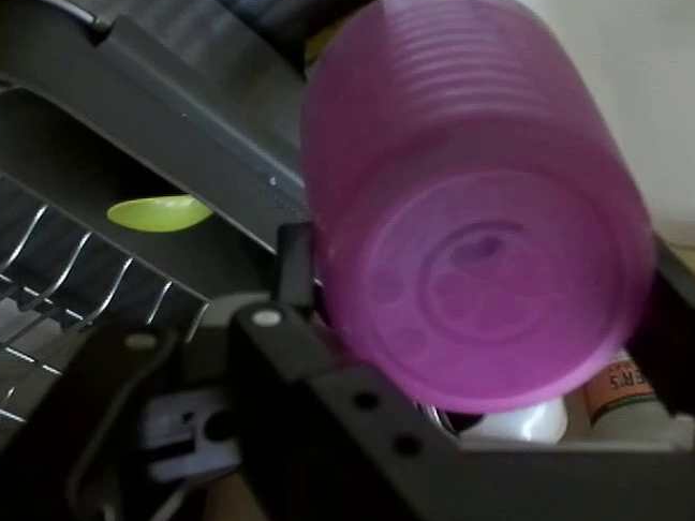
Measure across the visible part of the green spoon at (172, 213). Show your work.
True size ≈ 3.8 cm
Edge pixels: (109, 221), (210, 209)
Size in pixels = √((210 - 109)² + (221 - 209)²) = 102 px
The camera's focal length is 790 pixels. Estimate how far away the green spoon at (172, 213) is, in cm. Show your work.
Depth = focal length × true size / size in pixels = 790 × 3.8 / 102 = 29.4 cm
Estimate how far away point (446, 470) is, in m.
0.081
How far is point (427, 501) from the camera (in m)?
0.076
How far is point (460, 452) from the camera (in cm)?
8.5
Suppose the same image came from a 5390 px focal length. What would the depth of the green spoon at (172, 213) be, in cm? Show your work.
Depth = focal length × true size / size in pixels = 5390 × 3.8 / 102 = 200.8 cm
